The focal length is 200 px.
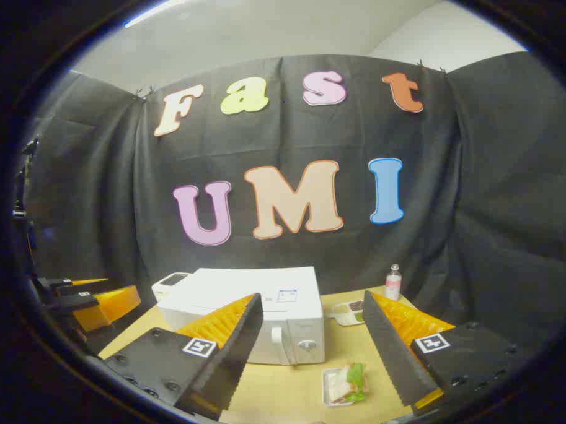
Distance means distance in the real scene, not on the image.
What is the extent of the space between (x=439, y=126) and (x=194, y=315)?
1.204 m

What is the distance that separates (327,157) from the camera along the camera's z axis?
713 mm

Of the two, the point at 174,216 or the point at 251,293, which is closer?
the point at 251,293

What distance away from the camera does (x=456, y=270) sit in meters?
0.679

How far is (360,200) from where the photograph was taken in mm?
729

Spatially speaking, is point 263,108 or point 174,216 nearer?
point 263,108

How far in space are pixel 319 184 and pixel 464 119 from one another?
83.6cm

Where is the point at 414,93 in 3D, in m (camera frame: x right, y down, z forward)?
(0.588, -0.650, 0.623)

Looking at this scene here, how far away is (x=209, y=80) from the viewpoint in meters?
0.714

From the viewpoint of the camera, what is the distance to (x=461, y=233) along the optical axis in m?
0.656

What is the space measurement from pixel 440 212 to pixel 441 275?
39.2cm

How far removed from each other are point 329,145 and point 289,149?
6.06 inches

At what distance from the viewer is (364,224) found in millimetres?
747

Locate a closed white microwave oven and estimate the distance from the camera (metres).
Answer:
(297,324), 0.363 metres

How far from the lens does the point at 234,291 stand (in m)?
0.502

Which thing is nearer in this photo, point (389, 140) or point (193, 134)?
point (389, 140)

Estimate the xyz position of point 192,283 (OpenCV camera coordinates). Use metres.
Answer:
(-0.293, 0.251, 0.548)

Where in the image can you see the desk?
[285,391]

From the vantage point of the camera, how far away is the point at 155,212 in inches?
33.41
